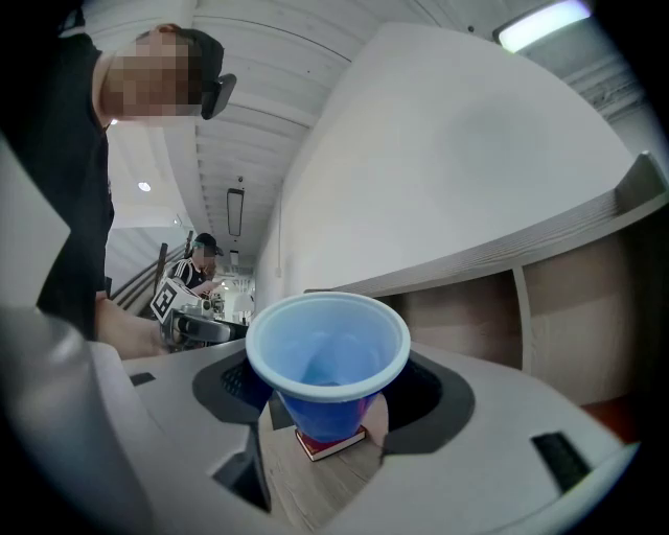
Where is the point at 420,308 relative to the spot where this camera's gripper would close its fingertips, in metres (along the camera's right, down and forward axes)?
(0.219, 0.058, 0.242)

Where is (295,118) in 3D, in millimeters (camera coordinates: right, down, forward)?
(-321, -1214, 1025)

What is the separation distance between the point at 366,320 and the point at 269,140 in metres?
1.962

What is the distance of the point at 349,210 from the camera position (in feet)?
2.062

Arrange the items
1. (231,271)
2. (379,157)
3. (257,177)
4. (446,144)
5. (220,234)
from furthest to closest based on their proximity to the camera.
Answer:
(231,271) > (220,234) > (257,177) > (379,157) > (446,144)

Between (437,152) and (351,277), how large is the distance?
1.567ft

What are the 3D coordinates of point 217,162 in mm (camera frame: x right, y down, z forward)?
(-1374, -1201, 1433)

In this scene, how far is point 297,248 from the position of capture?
1174mm

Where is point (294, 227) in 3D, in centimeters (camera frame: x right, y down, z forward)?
(-33.1, -30.4, 128.4)

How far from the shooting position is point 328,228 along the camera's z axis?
771mm

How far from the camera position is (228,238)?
323.2 cm

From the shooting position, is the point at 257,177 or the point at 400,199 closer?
the point at 400,199

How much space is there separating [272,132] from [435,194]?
172.6 centimetres

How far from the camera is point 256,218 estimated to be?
2.688 meters

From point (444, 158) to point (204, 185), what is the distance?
2.622 metres

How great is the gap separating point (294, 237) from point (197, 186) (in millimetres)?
1696

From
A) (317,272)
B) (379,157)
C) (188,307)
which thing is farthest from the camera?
(317,272)

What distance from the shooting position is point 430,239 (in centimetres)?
33.6

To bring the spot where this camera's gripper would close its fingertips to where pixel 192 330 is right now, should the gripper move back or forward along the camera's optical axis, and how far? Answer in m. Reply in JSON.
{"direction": "forward", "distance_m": 0.074}

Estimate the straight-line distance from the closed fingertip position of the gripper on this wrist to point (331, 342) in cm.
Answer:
1.2

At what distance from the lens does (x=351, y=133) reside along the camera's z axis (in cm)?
64.5

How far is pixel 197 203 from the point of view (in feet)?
5.831

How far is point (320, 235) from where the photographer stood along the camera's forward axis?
2.783 feet

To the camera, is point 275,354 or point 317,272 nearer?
point 275,354

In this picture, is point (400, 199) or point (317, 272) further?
point (317, 272)

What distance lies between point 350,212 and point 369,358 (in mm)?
598

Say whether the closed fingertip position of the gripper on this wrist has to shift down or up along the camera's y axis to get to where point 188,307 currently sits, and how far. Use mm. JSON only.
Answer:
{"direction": "down", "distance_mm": 26}
